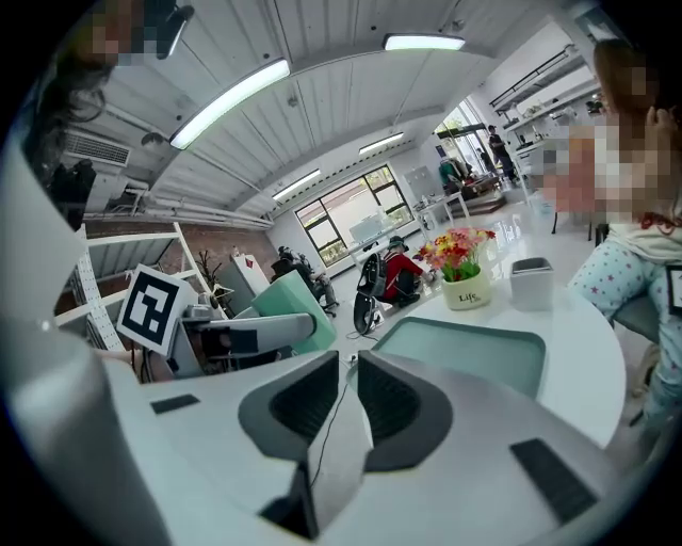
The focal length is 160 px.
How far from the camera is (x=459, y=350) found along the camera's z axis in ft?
0.826

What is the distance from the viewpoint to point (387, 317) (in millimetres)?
1675

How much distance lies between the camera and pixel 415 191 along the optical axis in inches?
169.06

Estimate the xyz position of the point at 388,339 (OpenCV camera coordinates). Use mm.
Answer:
(114, 181, 397)

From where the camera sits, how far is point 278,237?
14.561ft

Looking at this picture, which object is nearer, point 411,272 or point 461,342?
point 461,342

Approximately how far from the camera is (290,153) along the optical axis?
2.459 m

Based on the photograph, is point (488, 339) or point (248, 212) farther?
point (248, 212)

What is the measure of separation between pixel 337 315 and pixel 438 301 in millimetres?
2083

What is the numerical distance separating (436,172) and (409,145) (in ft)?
3.913

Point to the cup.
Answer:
(532,288)

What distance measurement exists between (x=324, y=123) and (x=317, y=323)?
3167mm

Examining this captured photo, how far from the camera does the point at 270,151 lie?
2142mm

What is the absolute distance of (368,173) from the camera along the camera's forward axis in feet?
14.217

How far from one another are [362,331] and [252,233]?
377.2 centimetres

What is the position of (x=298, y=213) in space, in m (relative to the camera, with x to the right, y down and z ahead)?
(-1.324, -1.635, 4.383)

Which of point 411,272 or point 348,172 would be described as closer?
point 411,272

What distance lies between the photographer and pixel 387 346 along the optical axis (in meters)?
0.377
